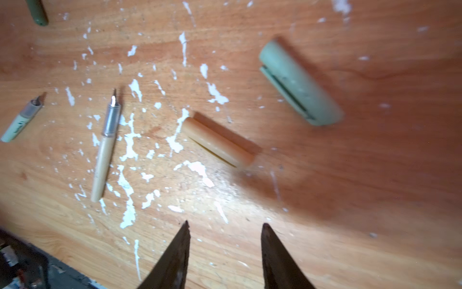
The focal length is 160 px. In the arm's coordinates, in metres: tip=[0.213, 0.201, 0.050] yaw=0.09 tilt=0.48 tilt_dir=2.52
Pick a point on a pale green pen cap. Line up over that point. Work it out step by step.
Pale green pen cap: at (291, 79)
Spot straight below the gripper: (241, 200)
Error right in the picture ≈ 0.031 m
Error up in the picture ≈ 0.082 m
Picture right, in the arm's axes = (cos(yaw), sin(yaw)) = (cos(0.09), sin(0.09)) = (0.996, 0.090)
Picture up, in the arm's axes = (-sin(yaw), cos(yaw)) = (-0.090, 0.996)
Move = error right * picture right + error up * picture up = 0.031 * (0.996, 0.090) + 0.082 * (-0.090, 0.996) = (0.023, 0.084) m
New position = tip + move = (0.213, 0.201) + (0.023, 0.084) = (0.236, 0.285) m
Distance to move = sqrt(0.023^2 + 0.084^2) = 0.087 m
Already lined up (within 0.02 m)? 0.087 >= 0.02, so no
